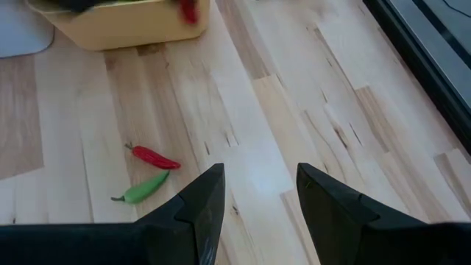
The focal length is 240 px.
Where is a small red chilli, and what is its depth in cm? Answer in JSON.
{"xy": [143, 153], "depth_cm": 27.7}
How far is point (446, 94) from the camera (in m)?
0.311
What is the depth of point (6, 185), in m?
0.260
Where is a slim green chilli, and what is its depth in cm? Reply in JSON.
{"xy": [140, 191], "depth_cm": 26.2}
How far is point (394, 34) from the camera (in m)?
0.351
